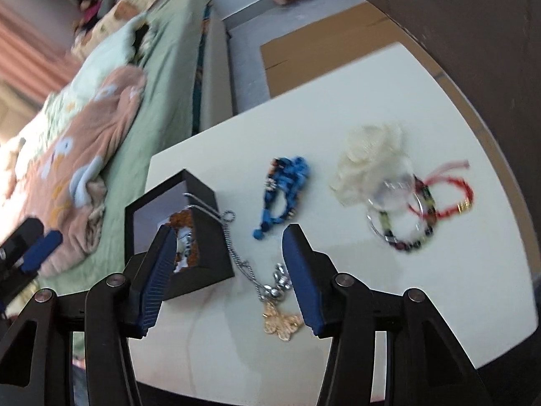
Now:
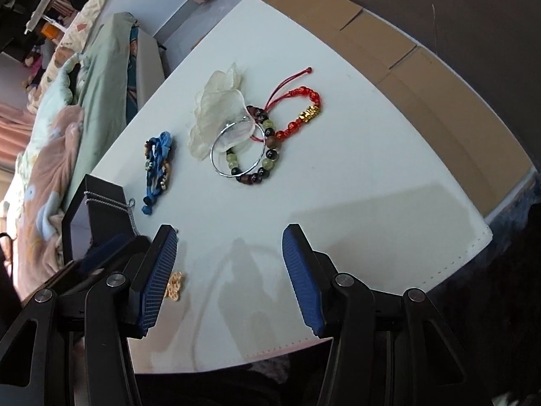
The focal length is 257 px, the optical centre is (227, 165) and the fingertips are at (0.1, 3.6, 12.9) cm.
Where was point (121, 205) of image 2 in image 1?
[216, 216]
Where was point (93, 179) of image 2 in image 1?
[193, 178]
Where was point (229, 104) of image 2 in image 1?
[395, 165]
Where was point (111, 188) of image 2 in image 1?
[206, 191]
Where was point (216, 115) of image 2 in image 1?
[380, 171]
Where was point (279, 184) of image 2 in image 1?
[427, 259]
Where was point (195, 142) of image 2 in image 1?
[345, 186]
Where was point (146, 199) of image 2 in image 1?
[264, 224]
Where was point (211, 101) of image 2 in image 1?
[383, 157]
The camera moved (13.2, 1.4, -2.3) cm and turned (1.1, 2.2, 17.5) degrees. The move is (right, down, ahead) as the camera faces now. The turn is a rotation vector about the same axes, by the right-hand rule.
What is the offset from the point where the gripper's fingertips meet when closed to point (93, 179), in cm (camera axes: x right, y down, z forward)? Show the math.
In image 1: (193, 178)
Lens distortion: too large to triangulate
Estimated depth: about 30.5 cm
Right of the camera: about -17.6 cm
Down from the camera: about 1.8 cm
Offset = (right, down, depth) - fingertips = (-17.6, 1.8, 30.5) - (0.1, 3.6, 12.9) = (-17.7, -1.8, 17.6) cm
Would closing now pinch that exact spot? no
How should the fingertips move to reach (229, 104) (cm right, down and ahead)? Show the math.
In image 1: (395, 165)
Lens distortion: too large to triangulate
Estimated depth: about 22.1 cm
Right of the camera = (x - centre x) * depth / focal length = (229 - 227) * 22.1 / 257 = 0.2 cm
Down from the camera = (y - centre y) * depth / focal length = (104 - 165) * 22.1 / 257 = -5.2 cm
Offset = (right, down, depth) - fingertips = (0.2, -5.2, 22.1) - (0.1, 3.6, 12.9) = (0.1, -8.8, 9.2) cm
Would closing now pinch that exact spot? no
